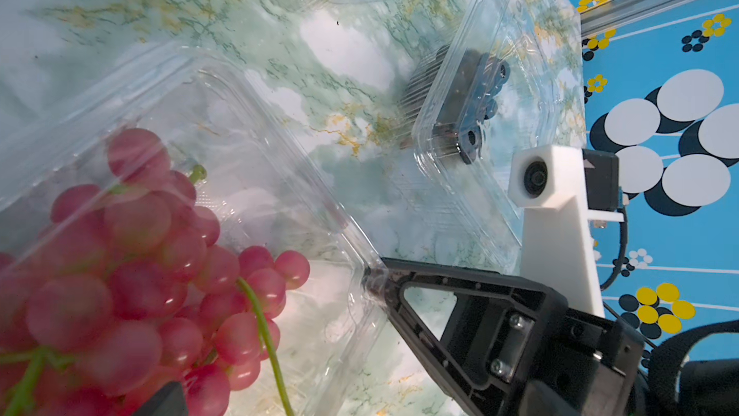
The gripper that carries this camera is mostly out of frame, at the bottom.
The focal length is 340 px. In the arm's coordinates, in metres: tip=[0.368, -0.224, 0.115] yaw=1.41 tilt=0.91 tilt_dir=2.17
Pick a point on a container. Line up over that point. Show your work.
Container: at (177, 93)
Going straight down, the gripper lands at: (206, 334)
Error right in the picture ≈ -0.019 m
Error up in the picture ≈ 0.108 m
Picture right, in the arm's axes = (cos(yaw), sin(yaw)) = (cos(1.41), sin(1.41)) = (0.160, 0.987)
Picture up, in the arm's axes = (-sin(yaw), cos(yaw)) = (-0.987, 0.160)
Move = error right · picture right + error up · picture up = -0.019 · (0.160, 0.987) + 0.108 · (-0.987, 0.160) = (-0.110, -0.001) m
Goal = tip + move = (0.368, -0.224) + (-0.110, -0.001) = (0.258, -0.225) m
Distance to move = √((-0.110)² + (-0.001)²) = 0.110 m
Lined up before moving (within 0.02 m)? 0.110 ≥ 0.02, so no
